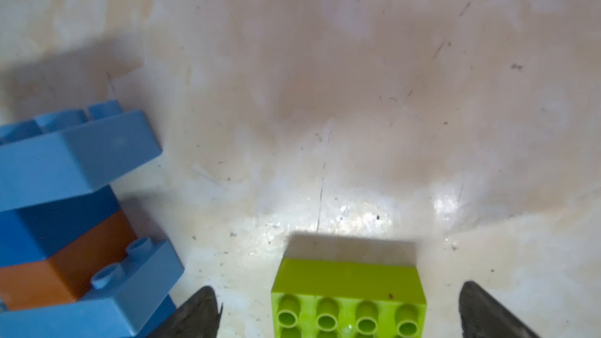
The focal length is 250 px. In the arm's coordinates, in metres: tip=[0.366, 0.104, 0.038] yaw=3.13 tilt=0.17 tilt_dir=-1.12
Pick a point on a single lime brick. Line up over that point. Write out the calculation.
Single lime brick: at (348, 312)
Going straight down, the gripper lands at: (343, 249)
Gap right in the image ≈ 0.003 m
Gap up in the image ≈ -0.015 m
Image right, in the arm's axes = (cos(yaw), sin(yaw)) = (cos(3.13), sin(3.13)) = (-1.000, 0.012)
Image up, in the arm's axes = (-sin(yaw), cos(yaw)) = (-0.012, -1.000)
Move = gap right * image right + gap up * image up = 0.003 * (-1.000, 0.012) + (-0.015) * (-0.012, -1.000) = (-0.003, 0.015) m
Goal = tip + move = (0.366, 0.104) + (-0.003, 0.015) = (0.363, 0.119) m
Length of the move = sqrt((-0.003)^2 + 0.015^2) = 0.015 m
Lined up to begin with (within 0.02 m)? 0.015 < 0.02, so yes
